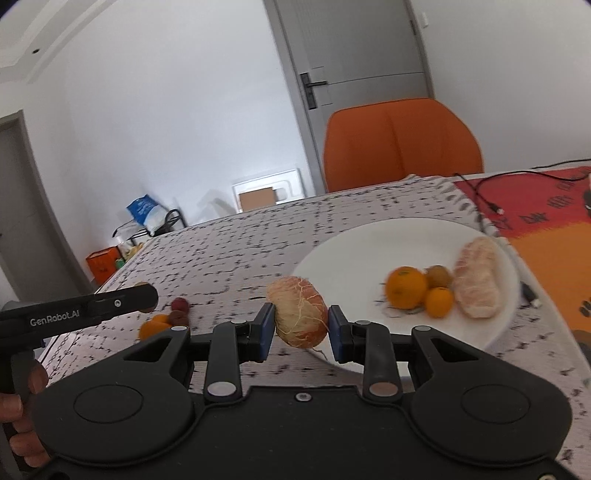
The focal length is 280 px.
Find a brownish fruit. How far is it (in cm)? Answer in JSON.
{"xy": [438, 276], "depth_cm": 22.0}
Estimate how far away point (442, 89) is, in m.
1.27
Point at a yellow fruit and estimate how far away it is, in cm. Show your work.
Location: (405, 284)
Endpoints: (406, 266), (406, 309)
Size in the image = 309 - 266 = 43 px
Physical size ≈ 3.6 cm
Distance = focal length × physical size / size in the image = 280 × 3.6 / 43 = 23.4 cm
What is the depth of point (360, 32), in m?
1.28
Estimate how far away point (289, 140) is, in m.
1.66
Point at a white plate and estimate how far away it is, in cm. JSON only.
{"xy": [347, 268], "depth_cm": 28.7}
